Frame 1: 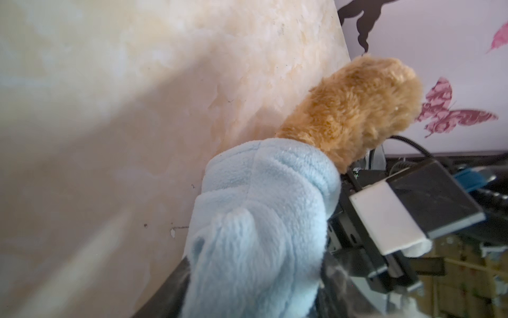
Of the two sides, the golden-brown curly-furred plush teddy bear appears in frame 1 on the right.
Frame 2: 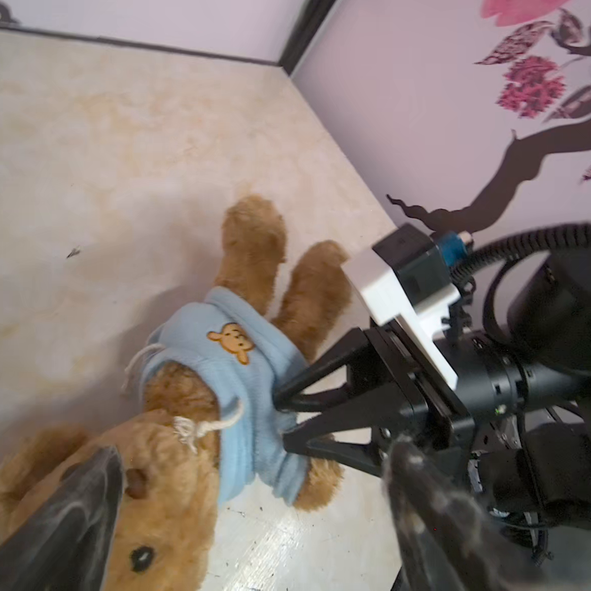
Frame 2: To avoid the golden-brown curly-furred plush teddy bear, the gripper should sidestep right.
